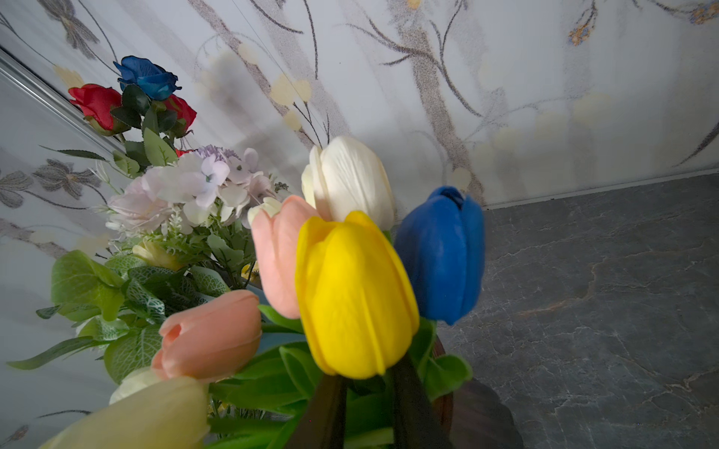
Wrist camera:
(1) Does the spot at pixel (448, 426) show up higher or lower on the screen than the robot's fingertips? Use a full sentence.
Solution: The spot at pixel (448, 426) is lower in the picture.
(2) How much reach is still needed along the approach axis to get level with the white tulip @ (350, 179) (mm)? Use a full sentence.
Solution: The gripper's remaining advance to be level with the white tulip @ (350, 179) is 38 mm.
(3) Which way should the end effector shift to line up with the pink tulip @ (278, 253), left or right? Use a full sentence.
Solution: Relative to the end effector, the pink tulip @ (278, 253) falls on the left.
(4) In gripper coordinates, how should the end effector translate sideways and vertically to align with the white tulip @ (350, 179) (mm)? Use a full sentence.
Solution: It's 7 mm left and 55 mm up in the gripper's frame.
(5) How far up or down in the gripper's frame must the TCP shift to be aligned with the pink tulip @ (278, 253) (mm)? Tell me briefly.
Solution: Go 35 mm up.
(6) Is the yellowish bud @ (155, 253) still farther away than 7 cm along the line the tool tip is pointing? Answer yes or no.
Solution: Yes
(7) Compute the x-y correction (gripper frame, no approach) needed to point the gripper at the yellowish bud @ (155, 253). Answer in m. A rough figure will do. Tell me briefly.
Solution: Move 0.19 m left and 0.04 m down.
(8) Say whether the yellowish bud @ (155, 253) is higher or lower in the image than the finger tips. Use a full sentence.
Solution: The yellowish bud @ (155, 253) is higher in the image.
